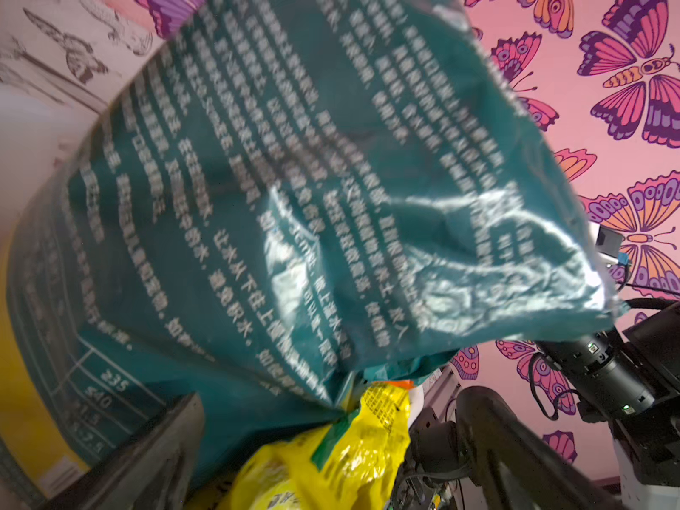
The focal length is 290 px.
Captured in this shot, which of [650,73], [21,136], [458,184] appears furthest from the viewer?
[650,73]

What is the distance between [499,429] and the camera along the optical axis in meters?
0.086

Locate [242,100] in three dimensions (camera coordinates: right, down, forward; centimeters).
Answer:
(-3.1, -4.6, 9.0)

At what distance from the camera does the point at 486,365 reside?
690mm

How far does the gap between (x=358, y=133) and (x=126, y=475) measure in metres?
0.097

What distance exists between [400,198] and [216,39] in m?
0.078

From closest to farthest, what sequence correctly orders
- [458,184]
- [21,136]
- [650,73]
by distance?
[458,184], [21,136], [650,73]

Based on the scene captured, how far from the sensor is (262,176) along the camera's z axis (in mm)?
84

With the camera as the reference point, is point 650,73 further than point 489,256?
Yes

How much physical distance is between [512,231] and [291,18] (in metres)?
0.092

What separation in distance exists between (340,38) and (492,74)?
4.6 centimetres

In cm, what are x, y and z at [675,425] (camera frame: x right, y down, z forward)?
(29.9, 14.2, 26.0)

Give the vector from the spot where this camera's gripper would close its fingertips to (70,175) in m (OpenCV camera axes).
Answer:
(-0.094, -0.075, 0.003)

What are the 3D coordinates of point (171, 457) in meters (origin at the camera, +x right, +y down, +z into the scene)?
(-0.047, 0.053, 0.080)

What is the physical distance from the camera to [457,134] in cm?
8.1

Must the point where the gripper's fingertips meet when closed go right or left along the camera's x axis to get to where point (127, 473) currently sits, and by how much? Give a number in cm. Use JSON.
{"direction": "left", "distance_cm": 4.5}

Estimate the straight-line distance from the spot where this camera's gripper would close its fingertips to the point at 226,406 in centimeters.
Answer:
3.8

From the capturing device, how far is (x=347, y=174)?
8.2cm

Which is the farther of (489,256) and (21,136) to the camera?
(21,136)

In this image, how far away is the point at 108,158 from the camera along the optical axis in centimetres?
9.5

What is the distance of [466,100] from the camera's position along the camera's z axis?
8.1cm

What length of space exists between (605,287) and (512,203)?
0.047m

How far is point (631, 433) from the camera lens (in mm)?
274

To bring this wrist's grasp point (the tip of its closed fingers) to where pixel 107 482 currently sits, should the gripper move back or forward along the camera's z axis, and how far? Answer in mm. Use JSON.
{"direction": "back", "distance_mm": 37}

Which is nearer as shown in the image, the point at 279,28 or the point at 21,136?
the point at 279,28

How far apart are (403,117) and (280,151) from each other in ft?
0.124

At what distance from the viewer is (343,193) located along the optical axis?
0.270ft
